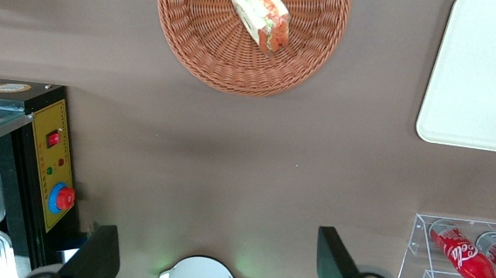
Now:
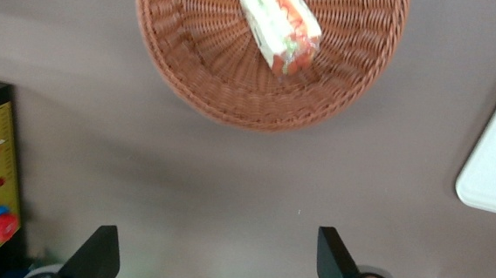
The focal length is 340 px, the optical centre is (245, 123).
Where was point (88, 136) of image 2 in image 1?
[125, 121]
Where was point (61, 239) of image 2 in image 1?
[107, 213]
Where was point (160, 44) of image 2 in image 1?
[177, 38]
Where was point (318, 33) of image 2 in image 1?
[285, 12]
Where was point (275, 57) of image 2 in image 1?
[259, 32]
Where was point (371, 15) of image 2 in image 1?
[327, 1]
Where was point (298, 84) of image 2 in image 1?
[281, 59]
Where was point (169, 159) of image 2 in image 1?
[190, 133]
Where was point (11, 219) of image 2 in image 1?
[70, 191]
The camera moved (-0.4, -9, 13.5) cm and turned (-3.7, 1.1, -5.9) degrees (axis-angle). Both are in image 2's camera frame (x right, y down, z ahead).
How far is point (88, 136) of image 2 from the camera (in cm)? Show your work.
In image 1: (125, 121)
Lens distortion: small
With the camera's turn undone = (125, 121) rotated by (3.7, -1.1, 5.9) degrees = (119, 86)
Shift in y = 86 - 136 = -50 px
Pixels from centre = 86 - 123 = -37 px
Depth = (focal length · move down - pixels from centre · move ahead) / shift = (340 · (-9) - (-37) · 13.5) / (-50) = (-3060 - (-499.5)) / (-50) = -2560.5 / (-50) = 51.2 cm
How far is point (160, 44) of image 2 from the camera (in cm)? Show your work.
In image 1: (177, 38)
Lens distortion: small
With the camera's turn undone = (177, 38) rotated by (3.7, -1.1, 5.9) degrees = (179, 7)
Shift in y = 7 - 44 = -37 px
Pixels from centre = 7 - 123 = -116 px
Depth = (focal length · move down - pixels from centre · move ahead) / shift = (340 · (-9) - (-116) · 13.5) / (-37) = (-3060 - (-1566)) / (-37) = -1494 / (-37) = 40.4 cm
